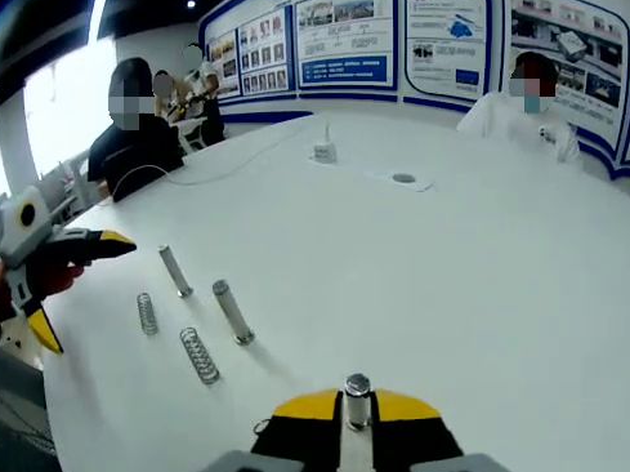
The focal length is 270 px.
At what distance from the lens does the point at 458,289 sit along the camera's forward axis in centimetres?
21.9

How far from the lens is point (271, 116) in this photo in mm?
3289

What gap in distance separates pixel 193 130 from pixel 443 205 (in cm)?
228.7

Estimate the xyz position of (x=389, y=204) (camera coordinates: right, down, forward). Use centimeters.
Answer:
(10.1, -4.5, 36.1)

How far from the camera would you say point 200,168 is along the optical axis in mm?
633

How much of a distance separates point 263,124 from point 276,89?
62.1 centimetres

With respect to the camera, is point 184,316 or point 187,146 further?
point 187,146

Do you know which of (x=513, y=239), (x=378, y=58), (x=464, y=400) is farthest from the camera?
(x=378, y=58)

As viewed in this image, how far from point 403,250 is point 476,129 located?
42.42 inches

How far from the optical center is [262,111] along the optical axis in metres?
3.361

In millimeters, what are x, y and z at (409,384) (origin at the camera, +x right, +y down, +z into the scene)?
(60, 99, 153)

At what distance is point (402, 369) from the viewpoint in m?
0.163

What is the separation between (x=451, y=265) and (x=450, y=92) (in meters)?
2.044

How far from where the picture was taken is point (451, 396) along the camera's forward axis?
0.453 ft

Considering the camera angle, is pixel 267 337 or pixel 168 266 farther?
pixel 168 266

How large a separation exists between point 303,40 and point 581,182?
9.301 ft

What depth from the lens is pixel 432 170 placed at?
0.466m

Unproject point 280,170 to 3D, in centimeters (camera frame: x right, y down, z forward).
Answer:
(-7.0, -12.7, 51.8)

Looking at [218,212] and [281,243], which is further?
[218,212]

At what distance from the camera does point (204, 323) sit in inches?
8.69

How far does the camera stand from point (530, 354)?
14.7cm

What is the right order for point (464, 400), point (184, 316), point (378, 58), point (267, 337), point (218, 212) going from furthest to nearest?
point (378, 58)
point (218, 212)
point (184, 316)
point (267, 337)
point (464, 400)

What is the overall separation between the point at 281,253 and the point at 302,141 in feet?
1.645
